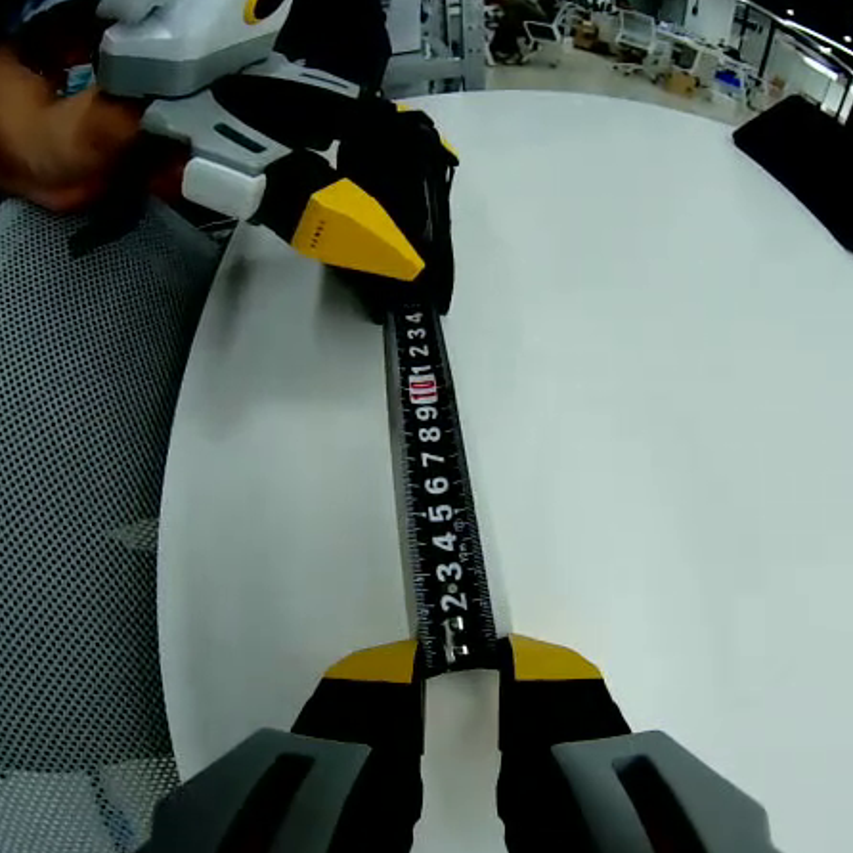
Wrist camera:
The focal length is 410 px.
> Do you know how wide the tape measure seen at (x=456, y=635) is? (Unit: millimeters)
My estimate is 24 mm.
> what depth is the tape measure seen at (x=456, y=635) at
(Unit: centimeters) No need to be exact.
Around 11 cm.
